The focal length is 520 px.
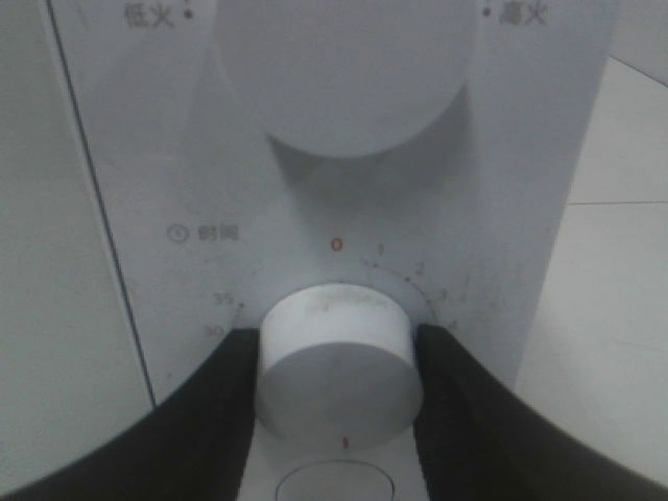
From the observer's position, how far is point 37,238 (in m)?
0.103

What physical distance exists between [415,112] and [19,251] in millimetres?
83

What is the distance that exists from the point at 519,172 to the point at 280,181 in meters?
0.046

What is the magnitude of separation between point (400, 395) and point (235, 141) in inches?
2.38

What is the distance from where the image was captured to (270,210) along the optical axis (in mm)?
102

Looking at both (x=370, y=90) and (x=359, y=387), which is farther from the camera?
(x=359, y=387)

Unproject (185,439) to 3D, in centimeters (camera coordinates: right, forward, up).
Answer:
(-2.1, 7.3, -2.9)

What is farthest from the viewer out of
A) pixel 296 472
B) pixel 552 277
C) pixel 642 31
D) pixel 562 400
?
pixel 642 31

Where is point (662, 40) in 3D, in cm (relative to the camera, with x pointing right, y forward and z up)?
(39.0, 62.4, 22.6)

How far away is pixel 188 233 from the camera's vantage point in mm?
104

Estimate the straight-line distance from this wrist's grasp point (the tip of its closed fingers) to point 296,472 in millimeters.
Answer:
46

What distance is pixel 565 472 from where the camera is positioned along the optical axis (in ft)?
0.213

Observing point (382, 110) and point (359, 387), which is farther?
point (359, 387)

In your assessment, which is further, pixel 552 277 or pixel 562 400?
pixel 552 277

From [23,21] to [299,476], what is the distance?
0.127m

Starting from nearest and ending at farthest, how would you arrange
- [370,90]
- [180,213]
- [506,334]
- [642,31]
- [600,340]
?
[370,90] → [180,213] → [506,334] → [600,340] → [642,31]

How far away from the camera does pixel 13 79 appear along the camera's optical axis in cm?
8.7

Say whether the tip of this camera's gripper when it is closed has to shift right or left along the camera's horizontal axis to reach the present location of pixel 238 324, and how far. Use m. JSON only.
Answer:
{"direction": "left", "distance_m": 0.022}

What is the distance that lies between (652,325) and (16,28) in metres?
0.315

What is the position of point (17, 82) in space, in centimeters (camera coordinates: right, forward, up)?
(-5.3, 8.8, 2.5)

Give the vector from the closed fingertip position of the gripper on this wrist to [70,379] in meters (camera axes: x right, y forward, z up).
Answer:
(-0.062, 0.003, -0.004)

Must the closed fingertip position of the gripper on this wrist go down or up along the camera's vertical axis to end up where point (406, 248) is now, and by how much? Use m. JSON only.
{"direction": "up", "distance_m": 0.027}

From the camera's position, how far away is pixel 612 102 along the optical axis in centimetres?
58.6

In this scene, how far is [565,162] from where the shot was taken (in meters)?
0.101

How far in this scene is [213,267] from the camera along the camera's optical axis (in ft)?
0.357

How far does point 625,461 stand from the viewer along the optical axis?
216mm

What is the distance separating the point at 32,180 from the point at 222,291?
42 millimetres
